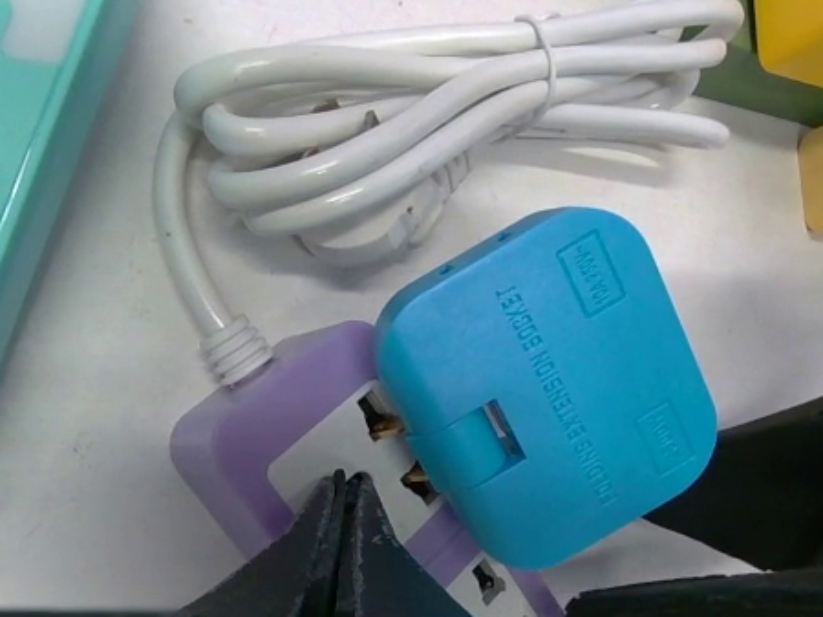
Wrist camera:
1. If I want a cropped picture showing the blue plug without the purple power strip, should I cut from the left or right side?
left
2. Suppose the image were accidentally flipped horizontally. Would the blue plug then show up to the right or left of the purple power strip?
left
